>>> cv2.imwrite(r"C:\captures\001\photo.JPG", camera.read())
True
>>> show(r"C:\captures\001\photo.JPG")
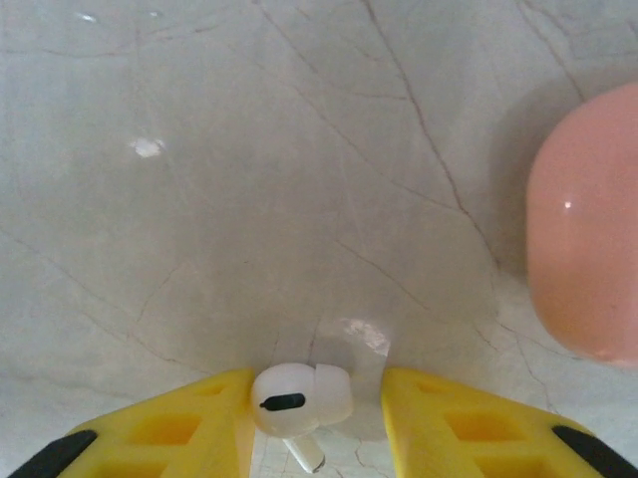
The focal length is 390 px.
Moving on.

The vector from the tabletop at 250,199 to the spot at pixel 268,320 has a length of 3 cm.
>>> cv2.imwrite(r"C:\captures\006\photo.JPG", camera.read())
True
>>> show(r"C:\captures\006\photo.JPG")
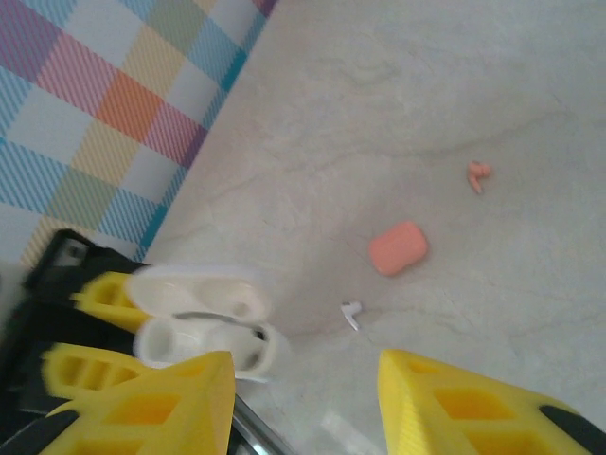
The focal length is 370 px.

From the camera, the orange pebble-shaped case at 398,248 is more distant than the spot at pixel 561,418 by 33 cm.
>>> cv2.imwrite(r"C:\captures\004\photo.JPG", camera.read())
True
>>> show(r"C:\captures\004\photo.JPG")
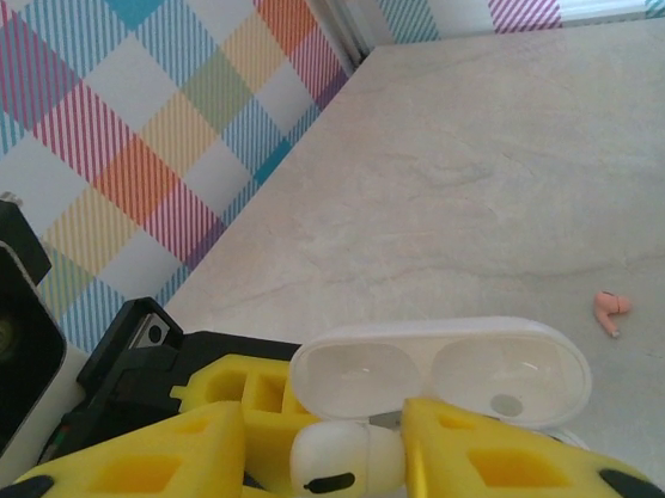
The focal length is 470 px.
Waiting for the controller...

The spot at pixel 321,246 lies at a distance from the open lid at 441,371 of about 45 cm.
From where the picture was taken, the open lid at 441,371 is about 10 cm away.
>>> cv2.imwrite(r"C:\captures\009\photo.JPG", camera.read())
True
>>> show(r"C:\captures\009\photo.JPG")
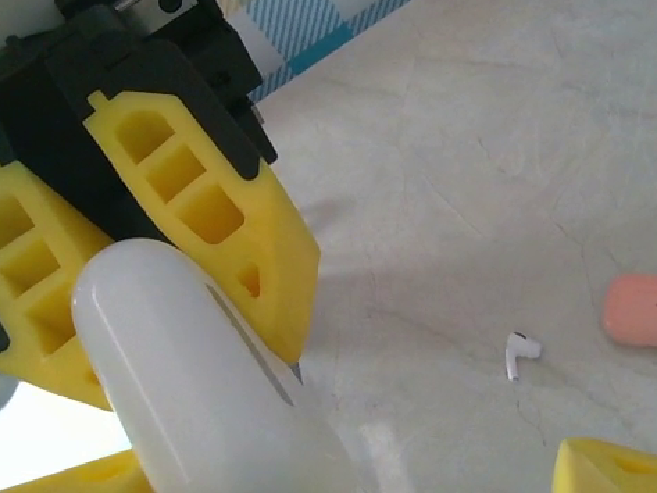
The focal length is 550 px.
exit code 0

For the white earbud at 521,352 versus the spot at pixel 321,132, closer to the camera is the white earbud at 521,352.
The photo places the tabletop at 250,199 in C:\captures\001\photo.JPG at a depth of 8 cm.
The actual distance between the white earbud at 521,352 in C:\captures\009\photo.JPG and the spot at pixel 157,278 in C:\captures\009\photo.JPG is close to 31 cm.
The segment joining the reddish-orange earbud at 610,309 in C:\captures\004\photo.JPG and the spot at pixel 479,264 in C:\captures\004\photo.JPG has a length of 11 cm.
